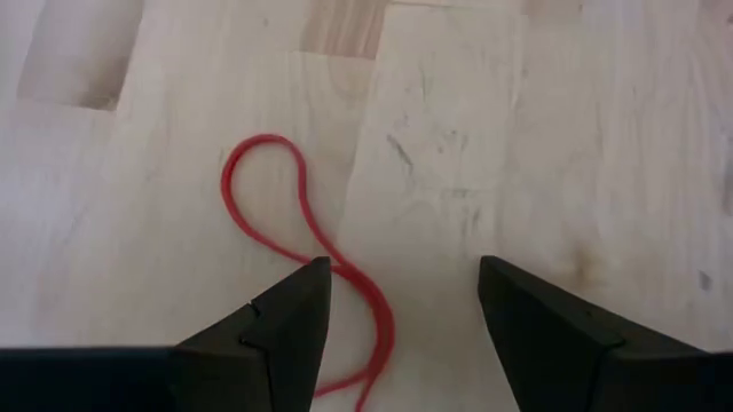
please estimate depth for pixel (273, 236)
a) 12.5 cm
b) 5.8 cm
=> a
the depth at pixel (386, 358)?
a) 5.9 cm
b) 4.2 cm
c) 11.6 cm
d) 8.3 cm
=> c
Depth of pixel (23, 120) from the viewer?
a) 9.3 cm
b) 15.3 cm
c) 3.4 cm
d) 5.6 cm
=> b
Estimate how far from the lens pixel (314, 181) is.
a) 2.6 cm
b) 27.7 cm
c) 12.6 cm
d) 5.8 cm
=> c
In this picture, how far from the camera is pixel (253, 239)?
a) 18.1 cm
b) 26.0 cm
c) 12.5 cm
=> c
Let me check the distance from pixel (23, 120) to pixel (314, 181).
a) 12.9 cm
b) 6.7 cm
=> a
